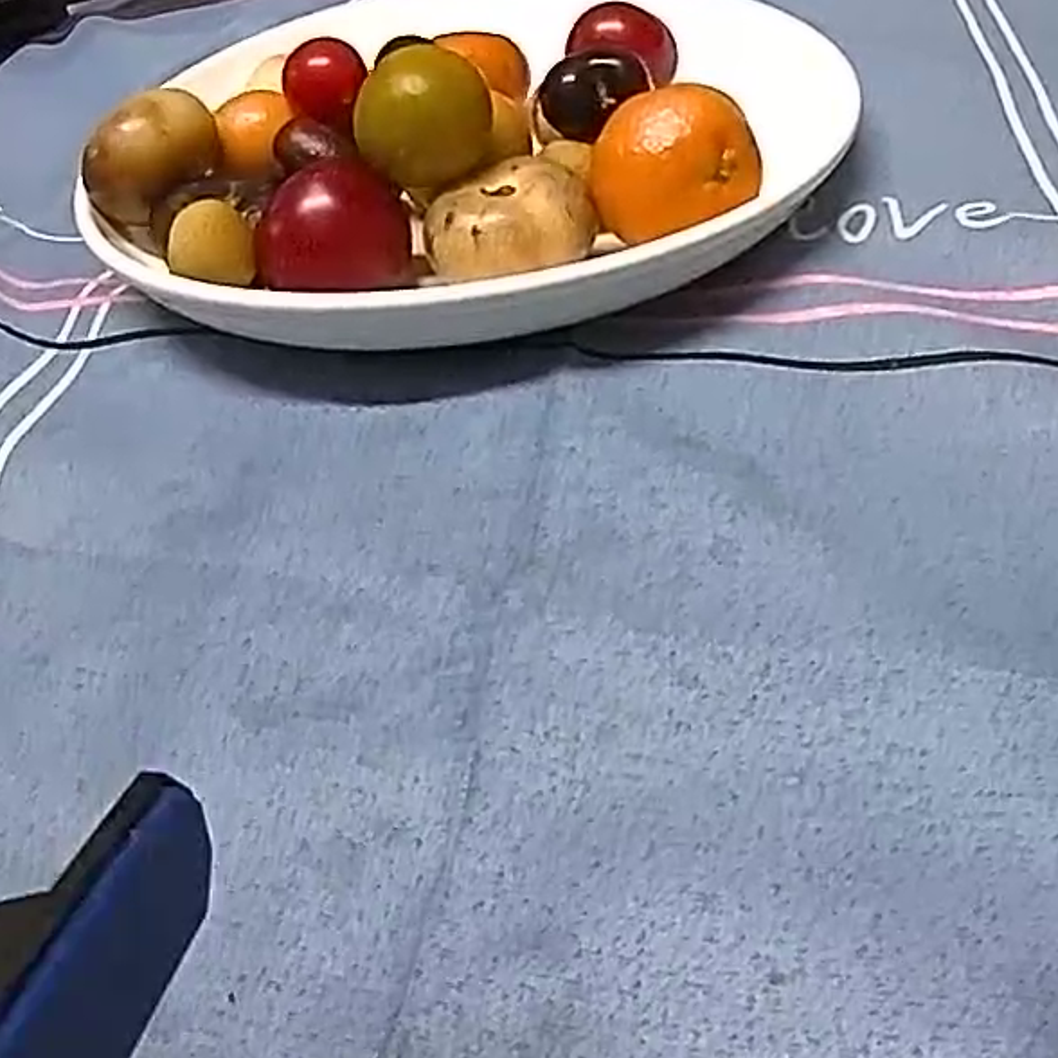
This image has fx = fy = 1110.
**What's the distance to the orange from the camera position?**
0.271 meters

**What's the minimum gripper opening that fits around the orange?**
0.045 meters

